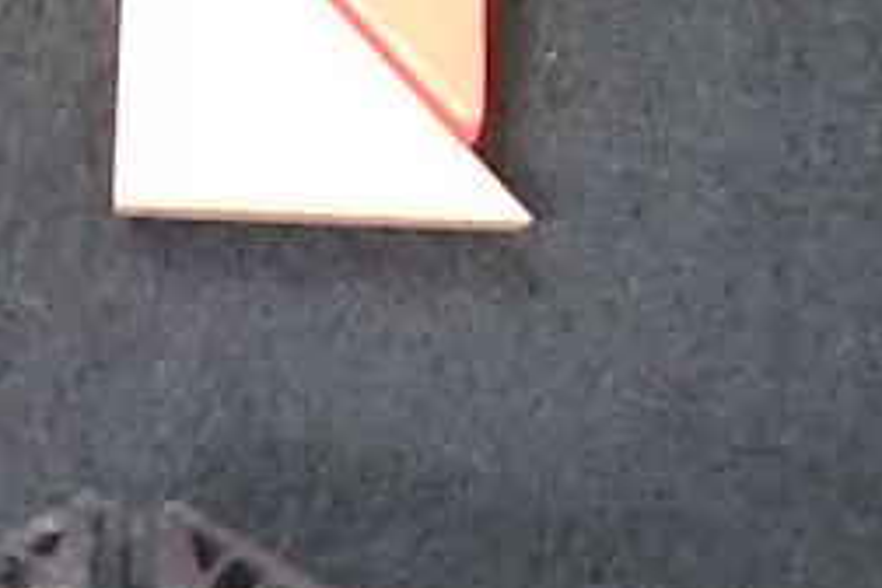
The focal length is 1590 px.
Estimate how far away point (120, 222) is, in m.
0.137
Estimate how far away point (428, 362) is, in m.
0.137
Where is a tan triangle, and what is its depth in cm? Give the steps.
Position in the image: (260, 113)
Edge pixels: (116, 207), (335, 6)
Apparent span = sqrt((335 - 116)^2 + (207 - 6)^2) = 297 px
True span: about 2.5 cm
Distance from the camera = focal length * true span / apparent span = 1590 * 2.5 / 297 = 13.4 cm
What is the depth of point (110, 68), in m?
0.138
